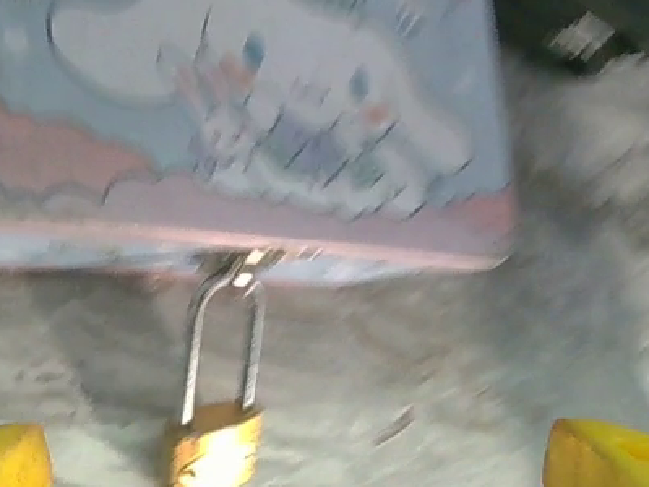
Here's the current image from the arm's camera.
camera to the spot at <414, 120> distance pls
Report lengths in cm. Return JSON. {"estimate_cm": 18.5}
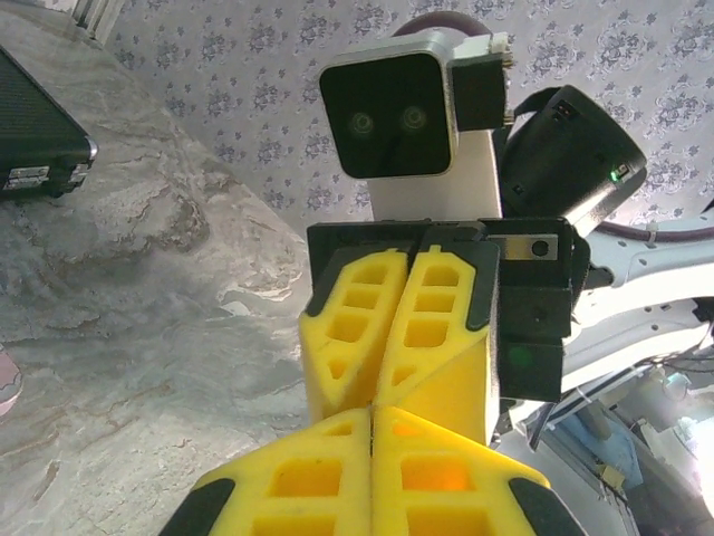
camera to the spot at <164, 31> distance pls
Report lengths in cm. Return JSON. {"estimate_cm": 72.0}
